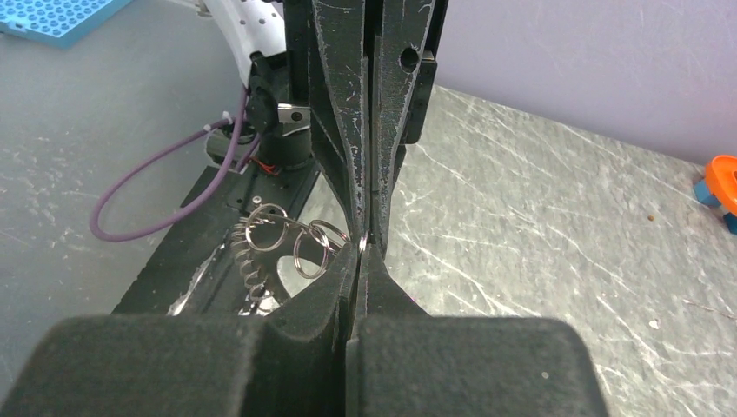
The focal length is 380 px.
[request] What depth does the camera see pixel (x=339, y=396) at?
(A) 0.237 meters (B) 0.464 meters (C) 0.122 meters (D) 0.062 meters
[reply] D
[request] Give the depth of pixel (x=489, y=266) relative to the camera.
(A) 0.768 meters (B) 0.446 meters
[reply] B
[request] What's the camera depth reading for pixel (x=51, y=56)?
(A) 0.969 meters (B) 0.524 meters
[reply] B
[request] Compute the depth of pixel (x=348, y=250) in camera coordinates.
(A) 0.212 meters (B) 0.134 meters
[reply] B
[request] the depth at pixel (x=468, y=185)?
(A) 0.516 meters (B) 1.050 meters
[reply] A
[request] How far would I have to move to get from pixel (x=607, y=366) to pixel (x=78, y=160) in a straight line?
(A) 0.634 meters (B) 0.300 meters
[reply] A
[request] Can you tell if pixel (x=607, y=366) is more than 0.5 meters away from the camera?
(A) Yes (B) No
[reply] B
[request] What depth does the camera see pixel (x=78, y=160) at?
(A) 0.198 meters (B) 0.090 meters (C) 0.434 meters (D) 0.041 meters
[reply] C
